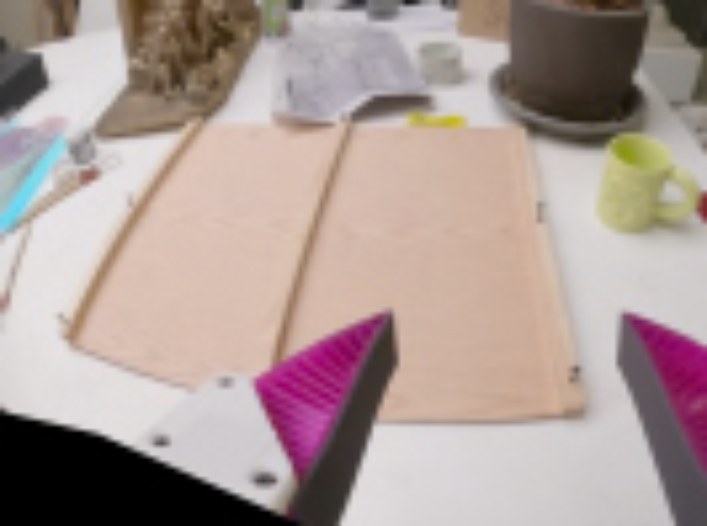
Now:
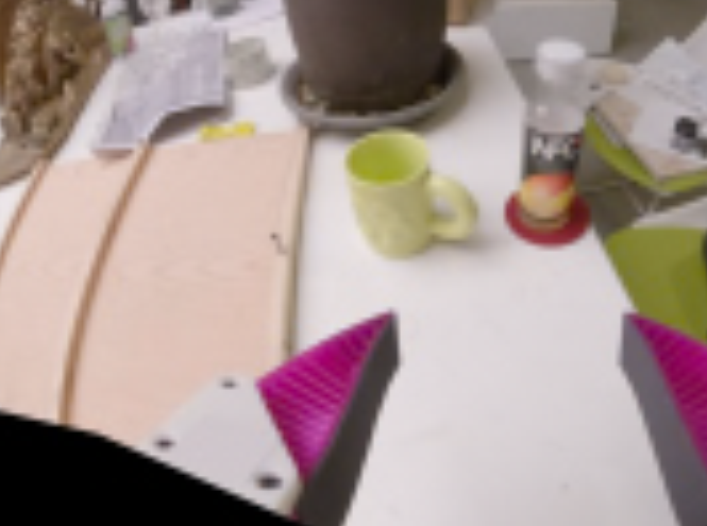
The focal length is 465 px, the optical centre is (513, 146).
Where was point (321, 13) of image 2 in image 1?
[563, 33]
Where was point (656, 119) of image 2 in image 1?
out of view
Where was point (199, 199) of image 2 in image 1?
[429, 174]
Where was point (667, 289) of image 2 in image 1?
out of view
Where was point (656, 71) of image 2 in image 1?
out of view
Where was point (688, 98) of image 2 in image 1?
out of view
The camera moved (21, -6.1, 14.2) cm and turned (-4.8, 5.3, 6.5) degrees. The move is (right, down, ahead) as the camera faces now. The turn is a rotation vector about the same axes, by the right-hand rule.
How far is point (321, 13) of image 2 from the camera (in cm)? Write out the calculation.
In image 1: (563, 33)
Lens distortion: too large to triangulate
Depth by eye ~ 48.8 cm
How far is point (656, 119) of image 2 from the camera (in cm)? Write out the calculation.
In image 1: out of view, so can't triangulate
Depth by eye ~ 110.8 cm
